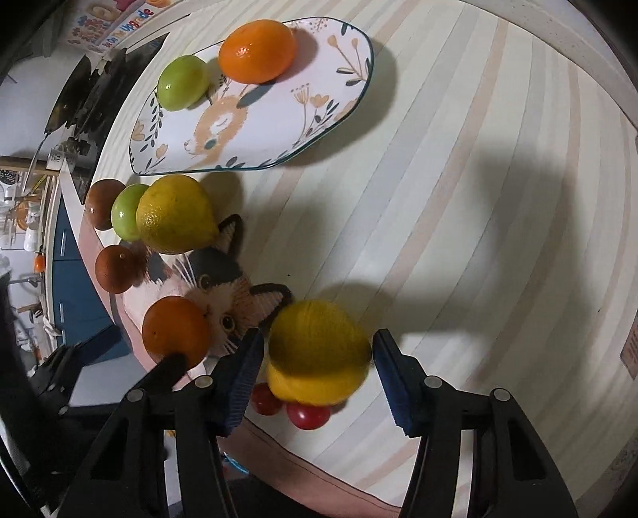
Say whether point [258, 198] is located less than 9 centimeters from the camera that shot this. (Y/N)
N
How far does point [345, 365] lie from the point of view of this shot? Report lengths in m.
about 0.095 meters
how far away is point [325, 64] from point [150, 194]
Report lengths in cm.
about 16.4 centimeters
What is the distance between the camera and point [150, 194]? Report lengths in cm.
about 13.9 centimeters
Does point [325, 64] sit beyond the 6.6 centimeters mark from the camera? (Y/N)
Y
